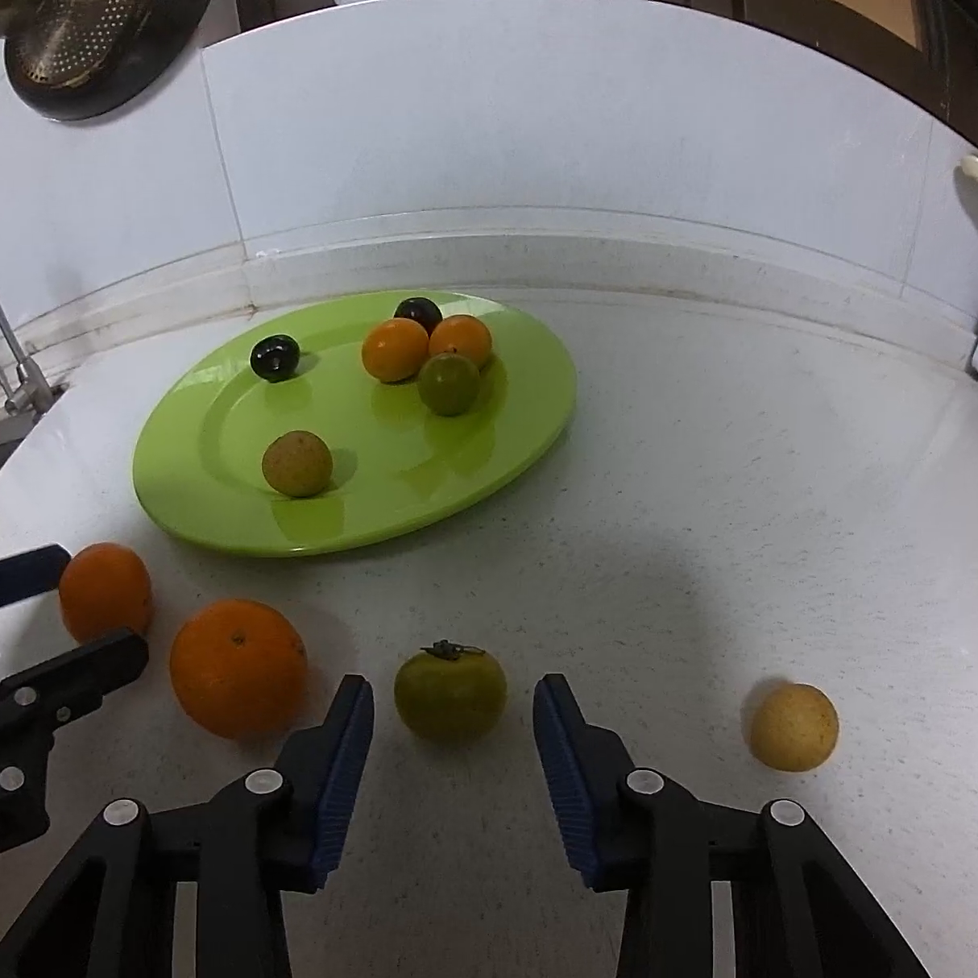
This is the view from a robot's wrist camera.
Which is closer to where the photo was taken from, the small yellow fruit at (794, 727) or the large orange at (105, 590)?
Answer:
The small yellow fruit sits closer.
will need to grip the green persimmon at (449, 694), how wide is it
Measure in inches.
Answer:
About 1.1 inches, judging by the image.
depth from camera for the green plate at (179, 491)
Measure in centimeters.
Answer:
I'd say 18.8 centimeters.
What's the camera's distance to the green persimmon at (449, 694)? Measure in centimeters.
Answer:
About 11.7 centimeters from the camera.
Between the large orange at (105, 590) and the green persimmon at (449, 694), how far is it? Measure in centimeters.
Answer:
Roughly 11.9 centimeters.
